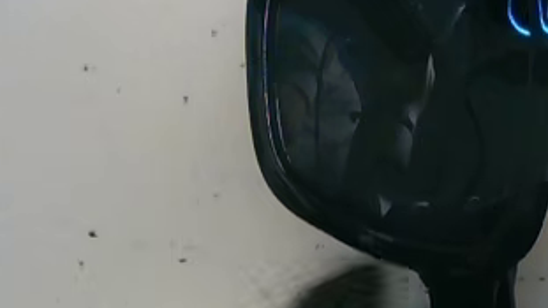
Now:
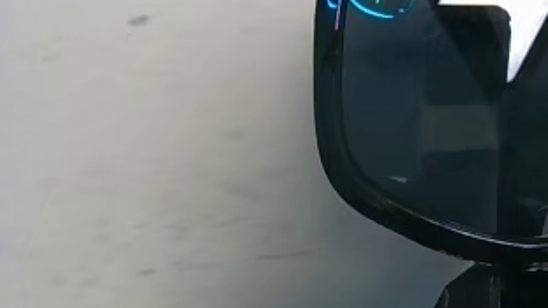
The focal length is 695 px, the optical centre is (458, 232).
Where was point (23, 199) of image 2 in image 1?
[244, 201]
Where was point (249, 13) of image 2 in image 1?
out of view
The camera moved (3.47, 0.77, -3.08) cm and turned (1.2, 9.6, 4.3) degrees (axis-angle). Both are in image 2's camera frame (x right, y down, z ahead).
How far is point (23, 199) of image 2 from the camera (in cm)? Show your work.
Match in image 1: (244, 201)
Lens distortion: too large to triangulate
Depth ≈ 14.8 cm
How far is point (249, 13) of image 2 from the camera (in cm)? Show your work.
Match in image 1: out of view, so can't triangulate
Depth ≈ 15.2 cm
